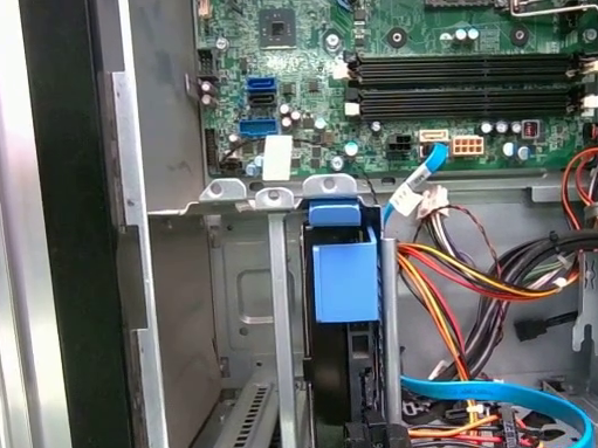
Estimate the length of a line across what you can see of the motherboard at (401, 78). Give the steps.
Physical size ≈ 23.7 cm
Edge pixels: (198, 78), (596, 78)
Size in pixels = 596 - 198 = 398 px
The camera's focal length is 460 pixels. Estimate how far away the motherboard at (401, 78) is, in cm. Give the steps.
Depth = focal length * physical size / size in pixels = 460 * 23.7 / 398 = 27.4 cm
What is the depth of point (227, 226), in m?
0.301
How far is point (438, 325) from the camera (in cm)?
23.5
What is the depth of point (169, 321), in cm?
21.9
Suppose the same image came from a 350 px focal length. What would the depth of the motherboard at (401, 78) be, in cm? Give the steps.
Depth = focal length * physical size / size in pixels = 350 * 23.7 / 398 = 20.8 cm
